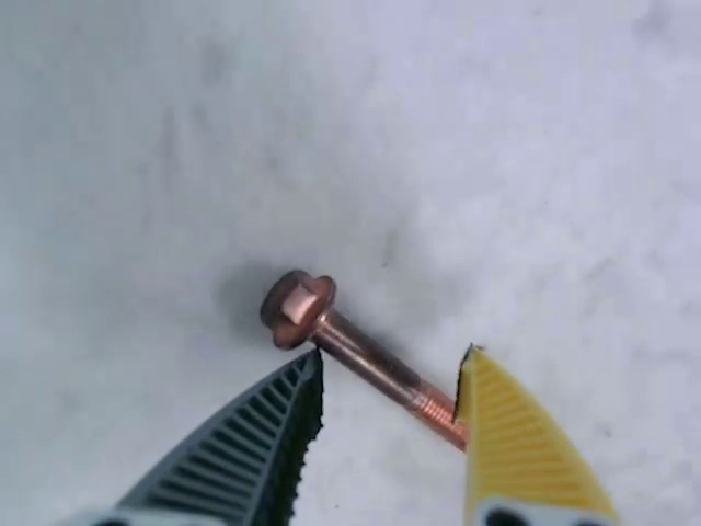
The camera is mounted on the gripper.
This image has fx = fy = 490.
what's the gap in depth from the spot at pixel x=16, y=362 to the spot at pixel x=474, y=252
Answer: 0.021 metres.
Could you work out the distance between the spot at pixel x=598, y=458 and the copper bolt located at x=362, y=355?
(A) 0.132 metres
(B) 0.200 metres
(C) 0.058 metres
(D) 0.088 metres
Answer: D
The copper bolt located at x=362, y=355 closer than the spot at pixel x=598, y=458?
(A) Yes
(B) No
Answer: A
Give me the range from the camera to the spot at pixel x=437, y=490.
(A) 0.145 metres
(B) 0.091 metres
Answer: A
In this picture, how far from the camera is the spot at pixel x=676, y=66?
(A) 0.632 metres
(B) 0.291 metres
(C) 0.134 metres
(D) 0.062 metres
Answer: C
